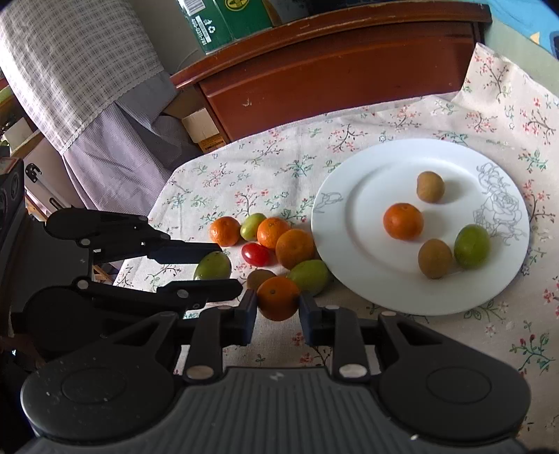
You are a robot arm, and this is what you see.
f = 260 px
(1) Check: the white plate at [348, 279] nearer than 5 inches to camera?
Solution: nope
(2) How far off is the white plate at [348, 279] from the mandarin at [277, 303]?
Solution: About 2.7 inches apart.
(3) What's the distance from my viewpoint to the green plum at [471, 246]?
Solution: The depth is 5.5 inches.
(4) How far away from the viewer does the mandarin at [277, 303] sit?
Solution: I'd estimate 5.3 inches.
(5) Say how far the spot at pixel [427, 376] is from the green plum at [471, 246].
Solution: Looks like 5.3 inches.
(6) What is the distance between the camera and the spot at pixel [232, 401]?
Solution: 1.8 inches from the camera.
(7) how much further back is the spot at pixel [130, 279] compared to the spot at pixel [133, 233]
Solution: The gap is 5.3 inches.
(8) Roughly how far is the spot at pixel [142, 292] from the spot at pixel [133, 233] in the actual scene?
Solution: Approximately 2.4 inches.
